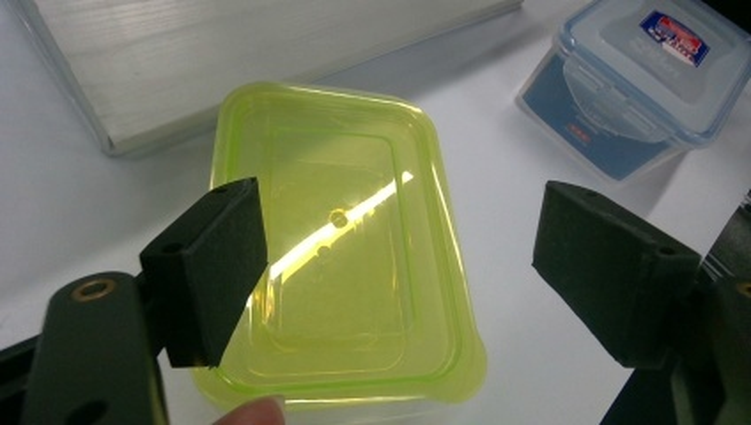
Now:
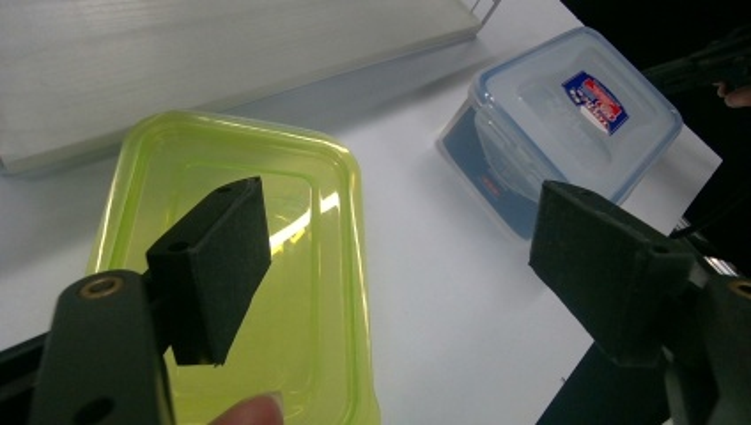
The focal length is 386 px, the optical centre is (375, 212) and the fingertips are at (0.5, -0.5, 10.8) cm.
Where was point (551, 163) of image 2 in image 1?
[648, 97]
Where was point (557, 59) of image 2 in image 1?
[628, 2]
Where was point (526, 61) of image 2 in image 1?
[601, 7]
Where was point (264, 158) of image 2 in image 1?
[347, 123]
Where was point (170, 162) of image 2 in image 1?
[263, 130]
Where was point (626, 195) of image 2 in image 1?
[723, 121]
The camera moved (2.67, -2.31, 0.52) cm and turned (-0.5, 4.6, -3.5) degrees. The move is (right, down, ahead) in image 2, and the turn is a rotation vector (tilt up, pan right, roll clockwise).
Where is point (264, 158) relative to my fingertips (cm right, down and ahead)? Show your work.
Same point in image 1: (347, 123)
Lens distortion: small
With the camera's turn undone = (347, 123) rotated by (0.5, -4.6, 3.5) degrees = (321, 116)
Parallax in x = 321 - 264 = 57 px
Pixels from centre = 321 - 375 = -54 px
Depth = (focal length * move right - pixels from centre * move ahead) / parallax = (386 * 2.67 - (-54) * 0.52) / 57 = (1030.62 - (-28.08)) / 57 = 1058.7 / 57 = 18.6 cm
Right of the camera = (x - centre x) * depth / focal length = (264 - 375) * 18.6 / 386 = -5.3 cm
Down from the camera = (y - centre y) * depth / focal length = (158 - 212) * 18.6 / 386 = -2.6 cm
Offset = (right, down, depth) - fingertips = (-5.3, -2.6, 18.6) - (0.5, -0.5, 10.8) = (-5.8, -2.1, 7.8) cm
Between the fingers? no
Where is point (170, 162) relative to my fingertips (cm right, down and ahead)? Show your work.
Same point in image 1: (263, 130)
Lens distortion: small
With the camera's turn undone = (263, 130) rotated by (0.5, -4.6, 3.5) degrees = (234, 116)
Parallax in x = 234 - 170 = 64 px
Pixels from centre = 234 - 375 = -141 px
Depth = (focal length * move right - pixels from centre * move ahead) / parallax = (386 * 2.67 - (-141) * 0.52) / 64 = (1030.62 - (-73.32)) / 64 = 1103.94 / 64 = 17.2 cm
Right of the camera = (x - centre x) * depth / focal length = (170 - 375) * 17.2 / 386 = -9.1 cm
Down from the camera = (y - centre y) * depth / focal length = (162 - 212) * 17.2 / 386 = -2.2 cm
Offset = (right, down, depth) - fingertips = (-9.1, -2.2, 17.2) - (0.5, -0.5, 10.8) = (-9.6, -1.7, 6.4) cm
Between the fingers? no
